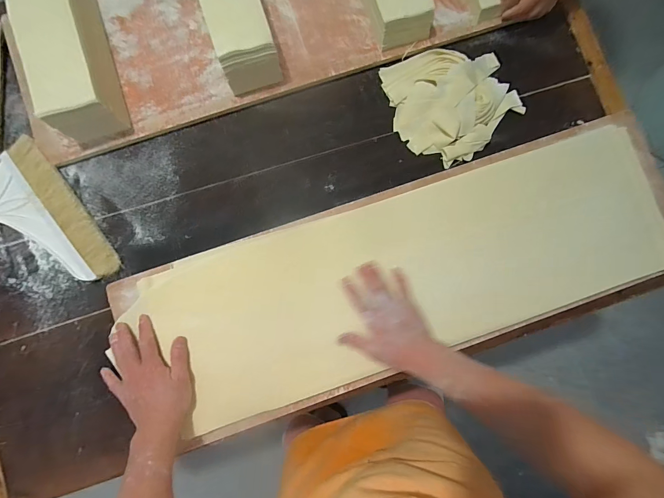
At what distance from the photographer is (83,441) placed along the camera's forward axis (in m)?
0.555

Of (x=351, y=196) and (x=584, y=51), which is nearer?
(x=351, y=196)

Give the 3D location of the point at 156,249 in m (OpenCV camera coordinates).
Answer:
(-0.307, 0.001, 0.583)

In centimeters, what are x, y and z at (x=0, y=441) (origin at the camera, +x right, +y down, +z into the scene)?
(-54.1, 31.3, 54.4)

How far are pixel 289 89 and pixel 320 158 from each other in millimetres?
144

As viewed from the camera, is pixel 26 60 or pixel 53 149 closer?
pixel 26 60

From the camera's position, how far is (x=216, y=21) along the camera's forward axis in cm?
52.5

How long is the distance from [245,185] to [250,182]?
10mm

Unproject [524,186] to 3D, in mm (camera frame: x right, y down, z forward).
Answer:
(335, -108, 582)

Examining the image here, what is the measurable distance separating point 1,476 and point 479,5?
1.155 m

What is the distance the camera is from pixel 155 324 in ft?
1.814

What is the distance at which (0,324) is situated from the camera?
56.8cm

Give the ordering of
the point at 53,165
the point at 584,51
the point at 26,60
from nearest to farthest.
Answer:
the point at 26,60
the point at 53,165
the point at 584,51

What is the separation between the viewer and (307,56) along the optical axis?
623mm

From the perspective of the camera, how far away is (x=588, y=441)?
0.325m

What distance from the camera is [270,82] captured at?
606mm

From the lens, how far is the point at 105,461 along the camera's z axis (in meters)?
0.552

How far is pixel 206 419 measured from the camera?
57.4cm

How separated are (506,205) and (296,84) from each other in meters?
0.435

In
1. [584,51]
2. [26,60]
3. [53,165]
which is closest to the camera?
[26,60]

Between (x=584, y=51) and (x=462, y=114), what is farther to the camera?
(x=584, y=51)

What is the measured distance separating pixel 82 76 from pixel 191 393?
20.28 inches

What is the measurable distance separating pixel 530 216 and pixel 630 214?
17.1cm
